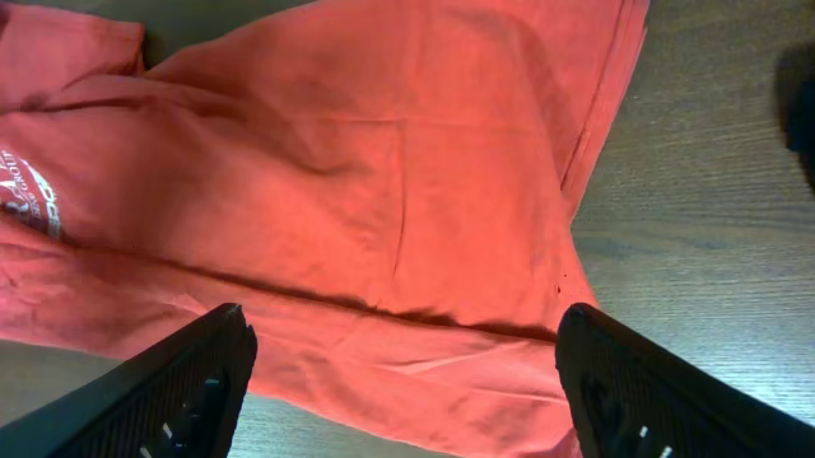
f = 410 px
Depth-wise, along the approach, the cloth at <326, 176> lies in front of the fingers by 23.5 cm.
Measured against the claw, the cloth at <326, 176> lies left.
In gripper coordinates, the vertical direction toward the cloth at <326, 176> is down.
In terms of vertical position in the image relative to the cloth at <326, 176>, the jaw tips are further down.
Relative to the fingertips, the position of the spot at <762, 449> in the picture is lower.
